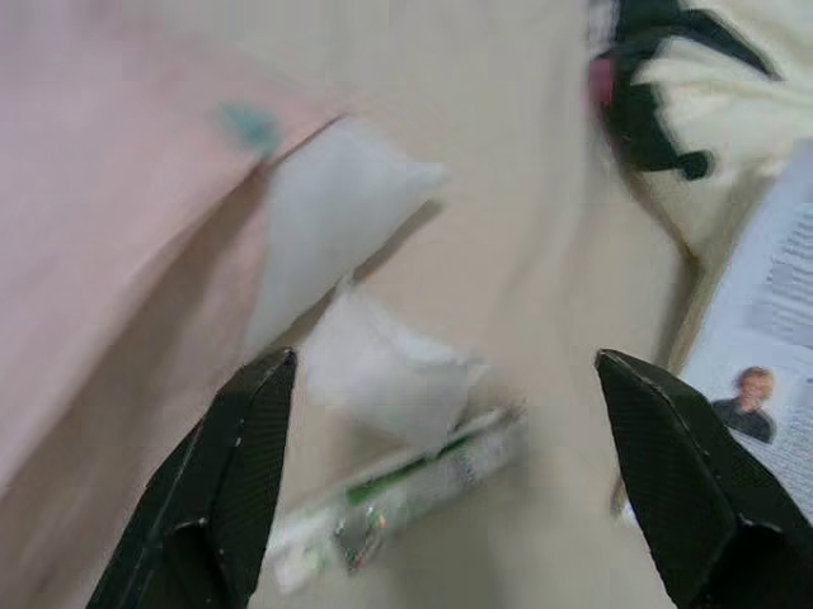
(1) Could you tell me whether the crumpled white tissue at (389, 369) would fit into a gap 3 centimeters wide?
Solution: No.
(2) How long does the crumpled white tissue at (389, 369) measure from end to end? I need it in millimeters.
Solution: 97 millimeters.
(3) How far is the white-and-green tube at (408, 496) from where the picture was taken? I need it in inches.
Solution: 10.2 inches.
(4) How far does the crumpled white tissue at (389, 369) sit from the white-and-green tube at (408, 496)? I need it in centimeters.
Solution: 6.8 centimeters.
